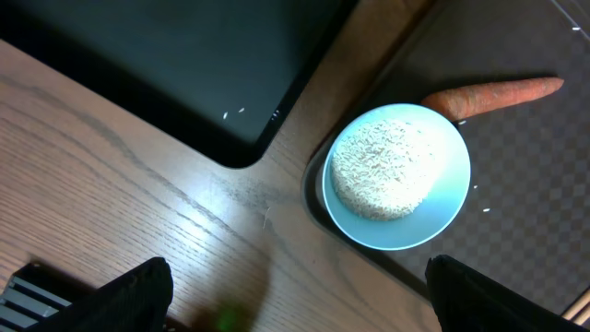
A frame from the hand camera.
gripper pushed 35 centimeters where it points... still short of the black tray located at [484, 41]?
no
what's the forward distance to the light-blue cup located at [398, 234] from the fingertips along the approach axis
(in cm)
13.9 centimeters from the fingertips.
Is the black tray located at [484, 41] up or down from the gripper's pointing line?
You'd move up.
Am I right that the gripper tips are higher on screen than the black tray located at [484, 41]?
No.
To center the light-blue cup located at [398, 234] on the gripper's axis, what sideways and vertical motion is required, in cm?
You'd move 9.0 centimeters right and 9.7 centimeters down.
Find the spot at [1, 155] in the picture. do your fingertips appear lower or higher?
In the picture, the fingertips appear lower than the spot at [1, 155].
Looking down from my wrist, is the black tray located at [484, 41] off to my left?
no
